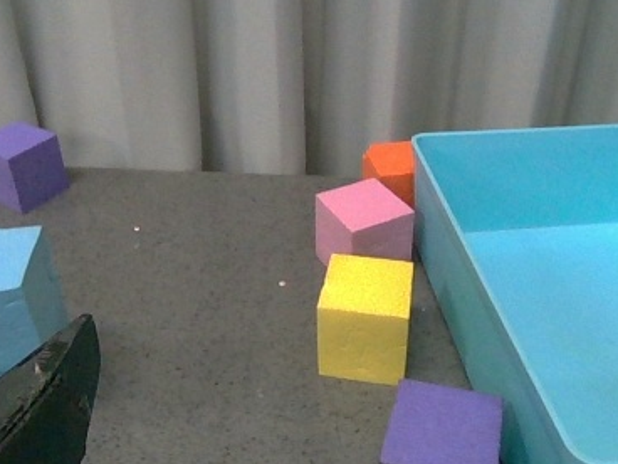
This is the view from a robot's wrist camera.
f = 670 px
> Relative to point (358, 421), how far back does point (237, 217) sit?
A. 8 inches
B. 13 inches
A
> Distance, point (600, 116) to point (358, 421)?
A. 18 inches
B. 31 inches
A
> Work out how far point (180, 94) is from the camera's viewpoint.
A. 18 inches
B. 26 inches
B
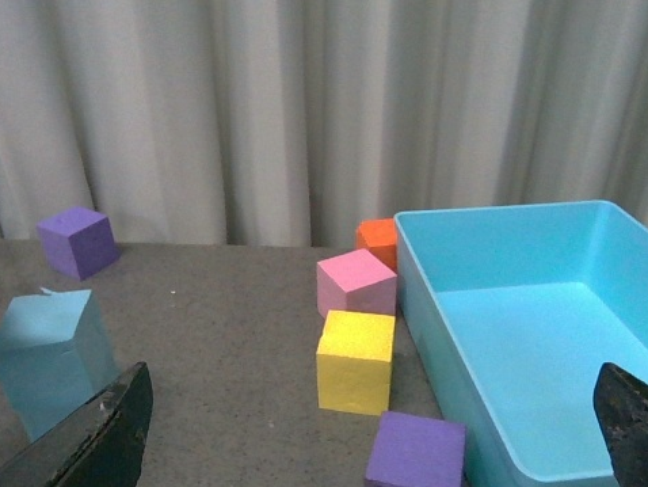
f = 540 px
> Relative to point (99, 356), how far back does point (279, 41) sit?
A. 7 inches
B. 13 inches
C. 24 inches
A
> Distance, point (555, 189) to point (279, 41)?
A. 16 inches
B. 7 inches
A
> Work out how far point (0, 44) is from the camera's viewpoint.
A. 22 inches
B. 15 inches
A
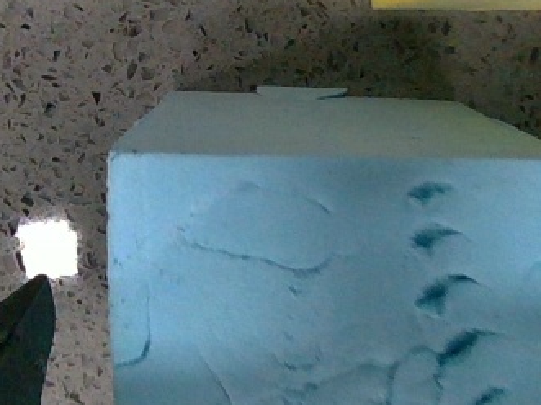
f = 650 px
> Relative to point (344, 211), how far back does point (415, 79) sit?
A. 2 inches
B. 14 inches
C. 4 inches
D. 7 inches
A
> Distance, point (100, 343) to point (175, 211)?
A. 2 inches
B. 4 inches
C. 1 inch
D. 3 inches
D
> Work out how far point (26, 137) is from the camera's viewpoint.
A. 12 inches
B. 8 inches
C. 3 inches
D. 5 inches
D
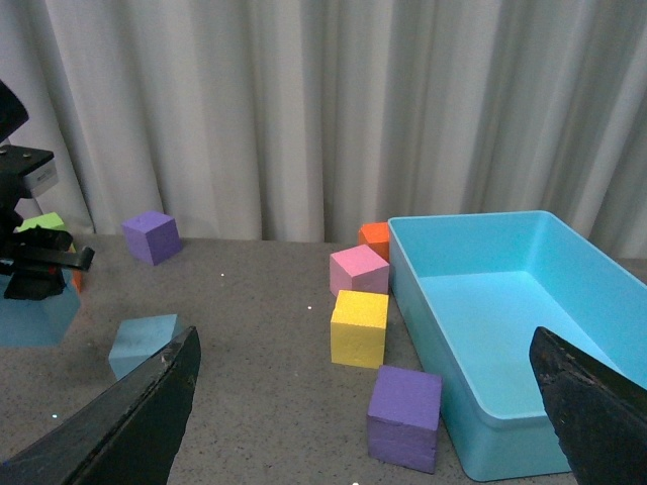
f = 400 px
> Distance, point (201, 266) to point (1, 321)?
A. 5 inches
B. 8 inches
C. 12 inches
C
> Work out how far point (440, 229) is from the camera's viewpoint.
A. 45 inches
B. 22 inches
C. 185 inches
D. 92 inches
B
